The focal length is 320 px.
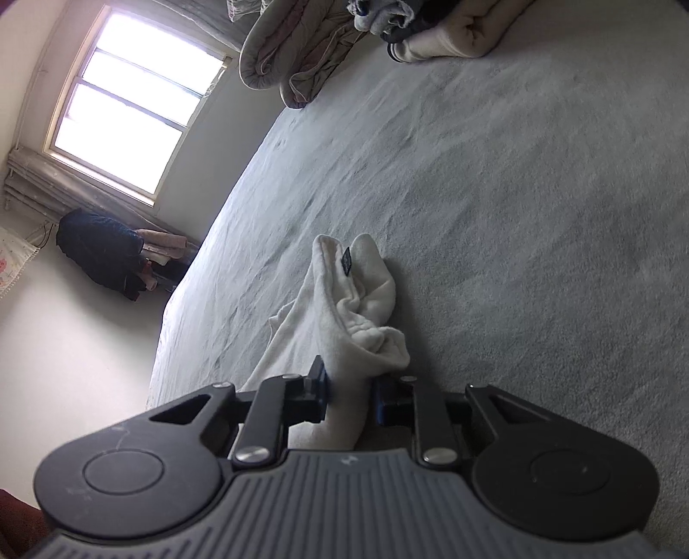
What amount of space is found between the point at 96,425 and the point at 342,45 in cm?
231.3

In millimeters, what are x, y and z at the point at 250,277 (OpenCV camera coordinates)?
(-151, -12, 488)

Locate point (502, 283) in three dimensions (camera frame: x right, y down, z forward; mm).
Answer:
(72, -1, 136)

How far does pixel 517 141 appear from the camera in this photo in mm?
156

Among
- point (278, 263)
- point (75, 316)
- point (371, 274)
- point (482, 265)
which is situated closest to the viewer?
point (482, 265)

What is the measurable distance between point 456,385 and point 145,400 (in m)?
2.37

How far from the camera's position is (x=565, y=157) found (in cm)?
12.5

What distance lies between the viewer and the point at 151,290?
233.0cm

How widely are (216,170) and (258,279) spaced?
7.369ft

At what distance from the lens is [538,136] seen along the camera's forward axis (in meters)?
0.14

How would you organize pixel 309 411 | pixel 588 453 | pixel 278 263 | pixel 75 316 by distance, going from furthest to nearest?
pixel 75 316, pixel 278 263, pixel 309 411, pixel 588 453

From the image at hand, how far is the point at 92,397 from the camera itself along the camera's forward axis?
1521 millimetres

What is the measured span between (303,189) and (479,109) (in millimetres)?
297

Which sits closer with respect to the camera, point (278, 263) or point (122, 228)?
point (278, 263)

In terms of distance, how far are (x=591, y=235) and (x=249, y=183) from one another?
103.5 cm

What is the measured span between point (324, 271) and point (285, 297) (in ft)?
0.59

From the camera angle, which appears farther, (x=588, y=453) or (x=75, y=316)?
(x=75, y=316)

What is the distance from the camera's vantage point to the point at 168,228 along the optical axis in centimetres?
245.1

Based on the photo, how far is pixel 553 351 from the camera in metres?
0.10

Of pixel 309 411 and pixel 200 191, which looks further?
pixel 200 191

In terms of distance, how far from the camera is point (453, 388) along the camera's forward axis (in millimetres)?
133

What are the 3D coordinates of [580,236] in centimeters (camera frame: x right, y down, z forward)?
(9.9, -2.1, 10.9)

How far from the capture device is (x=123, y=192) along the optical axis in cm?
216.1
